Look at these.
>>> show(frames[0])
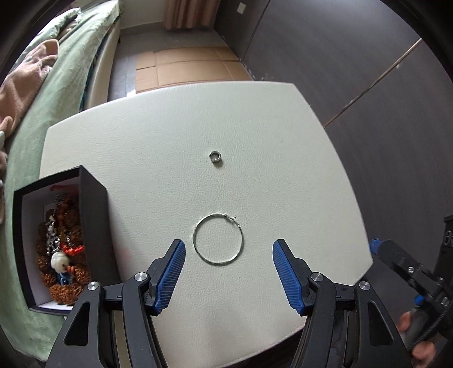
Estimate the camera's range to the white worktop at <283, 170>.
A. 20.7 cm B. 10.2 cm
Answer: A. 20.7 cm
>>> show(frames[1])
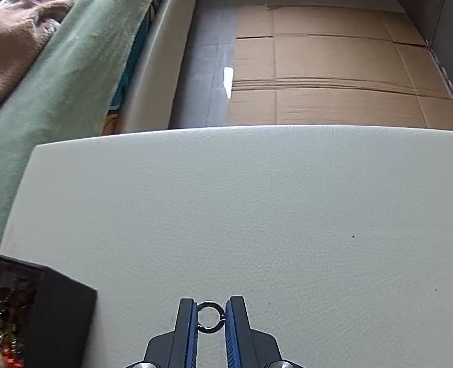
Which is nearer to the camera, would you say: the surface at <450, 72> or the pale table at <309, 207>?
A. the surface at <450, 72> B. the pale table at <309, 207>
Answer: B. the pale table at <309, 207>
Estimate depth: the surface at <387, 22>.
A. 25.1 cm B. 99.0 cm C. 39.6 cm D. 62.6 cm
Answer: B. 99.0 cm
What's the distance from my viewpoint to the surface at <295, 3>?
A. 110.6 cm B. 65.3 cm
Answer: A. 110.6 cm
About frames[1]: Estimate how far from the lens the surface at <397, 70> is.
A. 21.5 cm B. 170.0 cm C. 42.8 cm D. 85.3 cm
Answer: D. 85.3 cm
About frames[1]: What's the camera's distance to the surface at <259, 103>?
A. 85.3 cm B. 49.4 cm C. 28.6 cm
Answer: A. 85.3 cm
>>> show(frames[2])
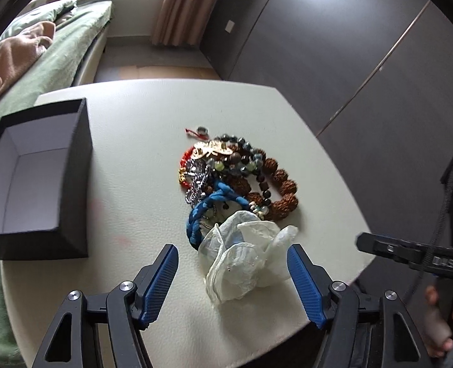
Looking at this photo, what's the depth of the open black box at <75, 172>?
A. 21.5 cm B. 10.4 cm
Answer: B. 10.4 cm
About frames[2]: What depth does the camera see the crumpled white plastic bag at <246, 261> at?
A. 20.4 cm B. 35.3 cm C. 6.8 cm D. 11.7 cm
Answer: D. 11.7 cm
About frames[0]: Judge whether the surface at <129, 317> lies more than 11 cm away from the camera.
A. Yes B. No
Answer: B. No
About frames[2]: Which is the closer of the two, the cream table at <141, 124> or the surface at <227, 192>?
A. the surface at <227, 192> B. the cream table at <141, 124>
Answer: A. the surface at <227, 192>
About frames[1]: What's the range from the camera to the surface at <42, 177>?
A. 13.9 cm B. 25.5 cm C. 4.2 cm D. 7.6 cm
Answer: B. 25.5 cm
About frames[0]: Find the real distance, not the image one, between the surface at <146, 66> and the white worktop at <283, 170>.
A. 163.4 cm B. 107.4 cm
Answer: B. 107.4 cm
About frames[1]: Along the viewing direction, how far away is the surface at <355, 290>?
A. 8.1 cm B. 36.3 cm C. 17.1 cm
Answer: C. 17.1 cm
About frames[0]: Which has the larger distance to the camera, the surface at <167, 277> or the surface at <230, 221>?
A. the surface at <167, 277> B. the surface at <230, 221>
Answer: B. the surface at <230, 221>
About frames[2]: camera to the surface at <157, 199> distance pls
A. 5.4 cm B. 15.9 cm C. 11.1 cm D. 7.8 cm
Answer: B. 15.9 cm
